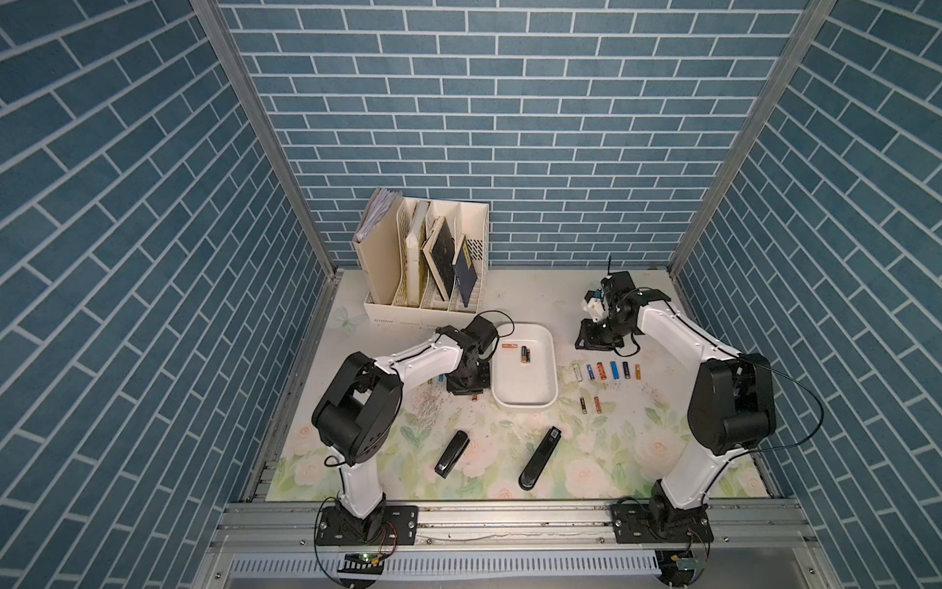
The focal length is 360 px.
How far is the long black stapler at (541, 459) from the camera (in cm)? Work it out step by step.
Edges: (522, 489), (560, 429)
Actual size ≈ 15.5 cm
Size in pixels = √((560 − 522)² + (489 − 429)²) = 71 px
Distance = focal length × actual size / size in pixels = 360 × 15.5 / 71 = 78.6 cm
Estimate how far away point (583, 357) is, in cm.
102.1
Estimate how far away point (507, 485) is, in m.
0.810
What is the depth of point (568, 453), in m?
0.854
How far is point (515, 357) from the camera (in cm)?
101.6
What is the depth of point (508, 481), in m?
0.813
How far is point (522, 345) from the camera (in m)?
1.026
